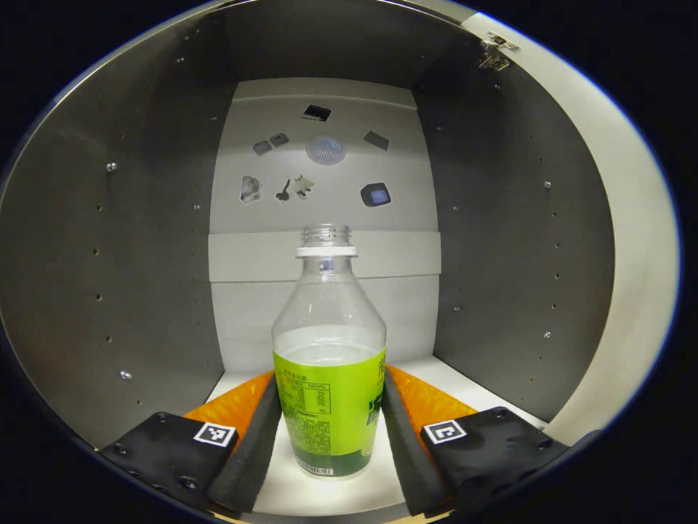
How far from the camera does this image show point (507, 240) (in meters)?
0.213

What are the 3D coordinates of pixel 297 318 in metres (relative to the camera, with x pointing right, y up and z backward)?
(-0.024, -0.031, -0.107)

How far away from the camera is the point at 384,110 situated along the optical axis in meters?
0.347

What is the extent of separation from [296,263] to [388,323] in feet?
0.528

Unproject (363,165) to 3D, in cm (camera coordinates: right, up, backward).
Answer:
(2.4, 16.7, -32.7)

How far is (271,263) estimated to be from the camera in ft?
0.955

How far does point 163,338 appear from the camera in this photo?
0.156m

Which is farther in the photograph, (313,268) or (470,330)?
(470,330)

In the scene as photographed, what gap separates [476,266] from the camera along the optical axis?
0.265 metres

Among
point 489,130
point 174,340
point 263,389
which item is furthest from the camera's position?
point 489,130

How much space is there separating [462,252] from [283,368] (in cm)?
27.9

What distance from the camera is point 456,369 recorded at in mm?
285

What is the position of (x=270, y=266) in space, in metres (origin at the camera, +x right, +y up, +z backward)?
(-0.103, -0.007, -0.291)

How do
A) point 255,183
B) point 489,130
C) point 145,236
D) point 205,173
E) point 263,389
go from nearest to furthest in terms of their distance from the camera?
point 263,389
point 145,236
point 489,130
point 205,173
point 255,183

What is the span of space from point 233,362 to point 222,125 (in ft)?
1.427

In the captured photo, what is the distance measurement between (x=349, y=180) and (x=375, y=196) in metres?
0.047

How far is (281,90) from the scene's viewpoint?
31.2 cm

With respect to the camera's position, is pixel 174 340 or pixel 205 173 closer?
pixel 174 340

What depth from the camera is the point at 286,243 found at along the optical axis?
0.294 meters

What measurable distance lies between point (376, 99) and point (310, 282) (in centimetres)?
44.3

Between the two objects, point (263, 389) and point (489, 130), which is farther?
point (489, 130)

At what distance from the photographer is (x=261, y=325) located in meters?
0.294

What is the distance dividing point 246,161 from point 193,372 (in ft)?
1.111
